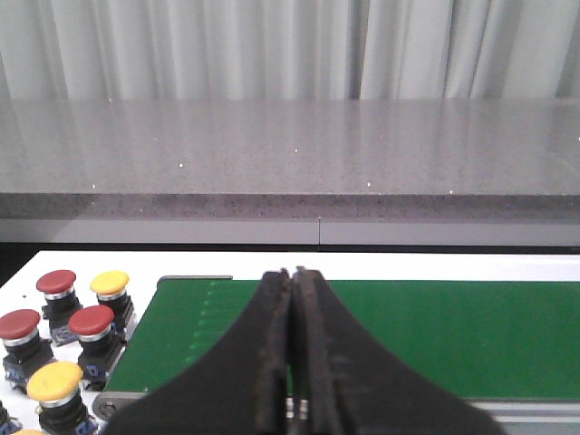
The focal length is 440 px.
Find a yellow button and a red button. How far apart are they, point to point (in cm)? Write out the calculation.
Yellow button: pixel (57, 380), depth ≈ 34.4 cm
Red button: pixel (19, 323), depth ≈ 40.1 cm
Offset in the image plane ≈ 6.9 cm
Depth offset = 40.1 − 34.4 = 5.7 cm
Total distance = √(offset in the image plane² + depth offset²) = √(6.9² + 5.7²) = 8.9 cm
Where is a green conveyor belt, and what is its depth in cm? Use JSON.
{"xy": [488, 340], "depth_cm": 38.1}
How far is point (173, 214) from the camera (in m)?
0.633
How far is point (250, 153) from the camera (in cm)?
76.5
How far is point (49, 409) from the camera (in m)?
0.340
